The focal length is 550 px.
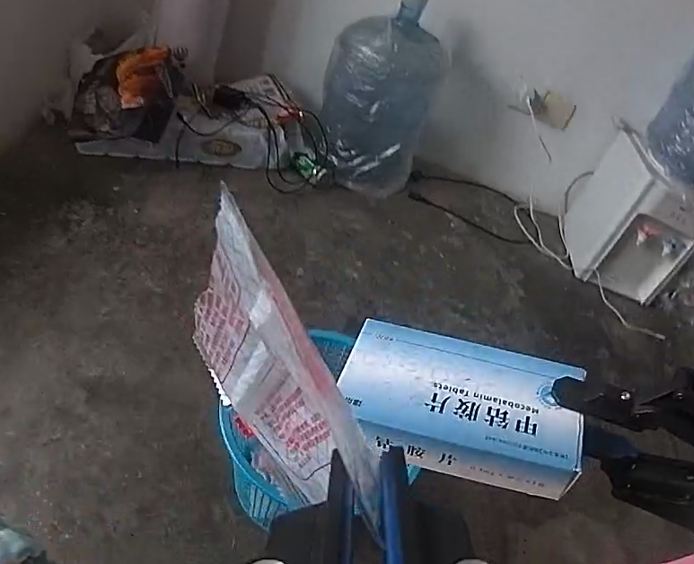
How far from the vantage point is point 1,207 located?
99.1cm

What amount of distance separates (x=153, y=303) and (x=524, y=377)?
78.6cm

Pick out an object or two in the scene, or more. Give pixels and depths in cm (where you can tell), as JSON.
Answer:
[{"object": "blue basket", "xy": [252, 482]}, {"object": "blue medicine box", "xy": [467, 405], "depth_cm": 28.6}, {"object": "flat plastic wrapper", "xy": [267, 377]}]

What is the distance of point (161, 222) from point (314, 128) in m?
0.45

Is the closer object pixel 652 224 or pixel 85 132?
pixel 85 132

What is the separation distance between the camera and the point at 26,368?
30.76 inches

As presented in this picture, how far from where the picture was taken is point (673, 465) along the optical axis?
11.11 inches

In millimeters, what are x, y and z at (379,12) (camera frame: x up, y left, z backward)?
(678, -77, -1272)

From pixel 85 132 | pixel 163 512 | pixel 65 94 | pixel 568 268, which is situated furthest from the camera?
pixel 568 268

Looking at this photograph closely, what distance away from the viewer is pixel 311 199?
4.164 ft

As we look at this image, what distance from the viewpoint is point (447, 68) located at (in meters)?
1.21

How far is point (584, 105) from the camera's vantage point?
131.9cm

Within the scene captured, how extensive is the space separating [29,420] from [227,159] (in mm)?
745

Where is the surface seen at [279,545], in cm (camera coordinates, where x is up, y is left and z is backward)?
(-4.4, 1.2, -8.5)

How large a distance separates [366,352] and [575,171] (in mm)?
1346

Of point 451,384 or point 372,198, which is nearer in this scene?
point 451,384

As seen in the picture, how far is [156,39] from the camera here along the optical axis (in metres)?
1.19

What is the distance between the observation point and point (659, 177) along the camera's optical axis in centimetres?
115.4
